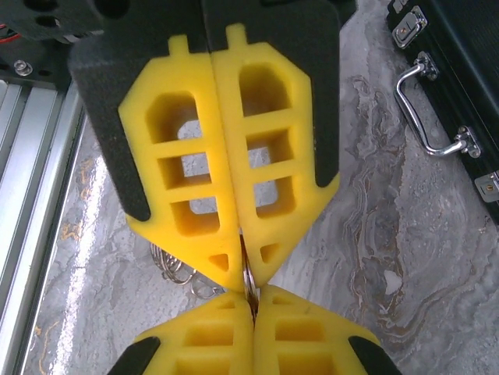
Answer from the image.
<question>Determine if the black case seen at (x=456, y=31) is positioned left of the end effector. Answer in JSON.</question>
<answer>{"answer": false}</answer>
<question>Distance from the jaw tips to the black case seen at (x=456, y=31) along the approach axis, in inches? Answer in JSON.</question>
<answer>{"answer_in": 10.8}</answer>
